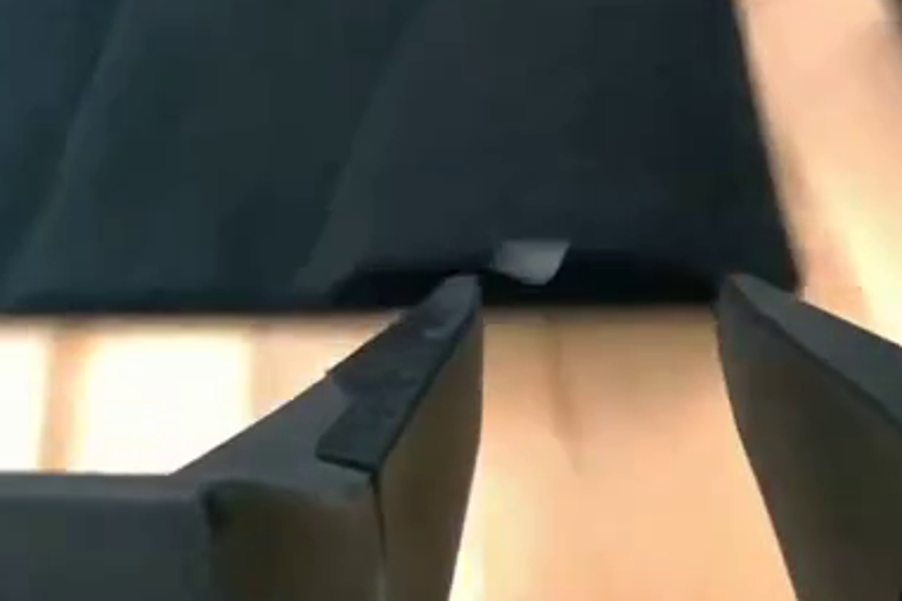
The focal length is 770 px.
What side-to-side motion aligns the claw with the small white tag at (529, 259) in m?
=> 0.010 m left
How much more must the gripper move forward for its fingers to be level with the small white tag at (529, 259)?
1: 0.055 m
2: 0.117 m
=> 1
